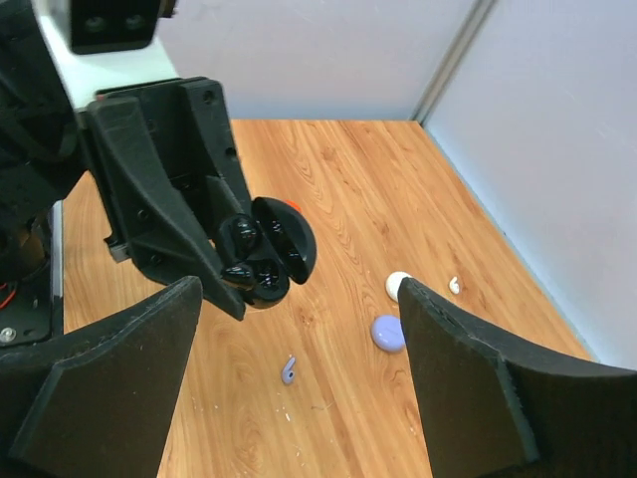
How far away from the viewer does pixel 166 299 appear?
11.9cm

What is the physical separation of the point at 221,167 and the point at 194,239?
4.5cm

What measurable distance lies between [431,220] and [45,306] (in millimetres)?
587

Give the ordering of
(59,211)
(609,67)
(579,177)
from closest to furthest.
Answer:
(59,211), (609,67), (579,177)

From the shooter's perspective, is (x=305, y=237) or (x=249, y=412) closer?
(x=305, y=237)

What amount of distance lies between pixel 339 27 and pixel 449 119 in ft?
1.08

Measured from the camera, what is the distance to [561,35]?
0.62 metres

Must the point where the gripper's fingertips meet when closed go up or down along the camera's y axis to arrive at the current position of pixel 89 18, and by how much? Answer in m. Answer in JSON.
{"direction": "up", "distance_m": 0.117}

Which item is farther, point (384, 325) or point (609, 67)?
point (609, 67)

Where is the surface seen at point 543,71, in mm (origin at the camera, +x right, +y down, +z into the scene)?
(390, -282, 654)

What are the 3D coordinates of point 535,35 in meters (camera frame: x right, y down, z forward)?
(0.379, -0.345, 0.658)

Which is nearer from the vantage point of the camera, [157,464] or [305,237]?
[157,464]

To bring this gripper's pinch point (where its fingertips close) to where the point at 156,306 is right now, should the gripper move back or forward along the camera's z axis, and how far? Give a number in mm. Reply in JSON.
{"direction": "back", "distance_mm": 37}

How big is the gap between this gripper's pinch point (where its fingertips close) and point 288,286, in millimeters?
40

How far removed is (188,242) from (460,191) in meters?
0.69

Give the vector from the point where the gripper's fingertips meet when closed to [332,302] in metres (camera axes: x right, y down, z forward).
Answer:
(0.030, 0.071, 0.387)

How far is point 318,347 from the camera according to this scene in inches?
19.26

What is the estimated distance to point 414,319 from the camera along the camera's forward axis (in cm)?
12.9

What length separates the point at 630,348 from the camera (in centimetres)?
58.6

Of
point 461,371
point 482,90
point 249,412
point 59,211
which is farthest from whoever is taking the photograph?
point 482,90

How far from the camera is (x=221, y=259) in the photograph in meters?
0.19

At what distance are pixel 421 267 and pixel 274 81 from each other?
432 mm

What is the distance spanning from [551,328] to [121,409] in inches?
27.23

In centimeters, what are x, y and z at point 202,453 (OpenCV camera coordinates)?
(-11.3, 21.7, 38.3)

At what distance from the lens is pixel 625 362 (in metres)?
0.59

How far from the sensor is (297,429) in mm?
422

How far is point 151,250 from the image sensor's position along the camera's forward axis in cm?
22.4
